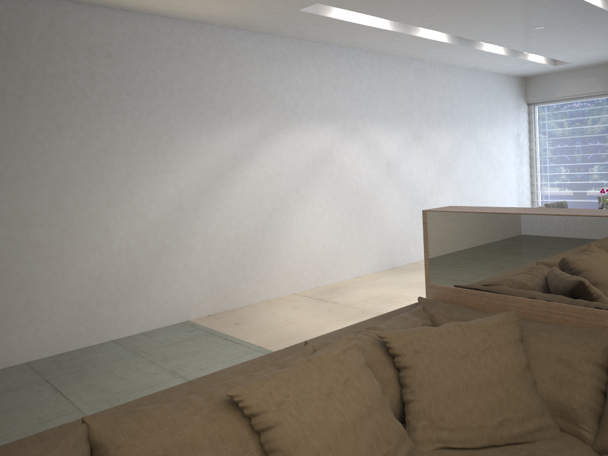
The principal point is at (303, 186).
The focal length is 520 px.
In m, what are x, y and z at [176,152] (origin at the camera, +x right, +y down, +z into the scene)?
(-1.05, -0.28, 4.32)

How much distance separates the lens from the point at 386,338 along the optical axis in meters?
1.65

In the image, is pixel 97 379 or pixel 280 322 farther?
pixel 280 322

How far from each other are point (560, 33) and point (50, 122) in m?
4.98

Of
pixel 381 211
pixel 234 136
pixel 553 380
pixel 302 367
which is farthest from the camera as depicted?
pixel 381 211

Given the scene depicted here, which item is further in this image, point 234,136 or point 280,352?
point 234,136

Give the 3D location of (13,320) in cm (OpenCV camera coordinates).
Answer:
(-194, 89, 351)

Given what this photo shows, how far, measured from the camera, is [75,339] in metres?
3.78

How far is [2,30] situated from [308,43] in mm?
2776

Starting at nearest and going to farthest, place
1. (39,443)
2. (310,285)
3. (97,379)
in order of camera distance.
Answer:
(39,443), (97,379), (310,285)

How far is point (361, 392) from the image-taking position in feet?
4.59

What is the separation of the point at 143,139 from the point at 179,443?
325 centimetres

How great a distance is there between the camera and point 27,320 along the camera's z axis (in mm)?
3567

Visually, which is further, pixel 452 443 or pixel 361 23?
pixel 361 23

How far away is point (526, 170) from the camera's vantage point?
8450 millimetres

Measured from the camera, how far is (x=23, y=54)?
357 cm

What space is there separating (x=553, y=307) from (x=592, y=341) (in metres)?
0.29

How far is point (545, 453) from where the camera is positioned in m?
1.45

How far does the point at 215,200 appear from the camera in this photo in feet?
15.0

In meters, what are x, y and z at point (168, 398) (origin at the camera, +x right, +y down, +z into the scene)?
(-0.36, 0.56, 1.39)

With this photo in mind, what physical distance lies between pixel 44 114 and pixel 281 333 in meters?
2.30

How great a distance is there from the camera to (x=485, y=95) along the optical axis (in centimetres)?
763

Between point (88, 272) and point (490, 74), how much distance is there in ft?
20.4
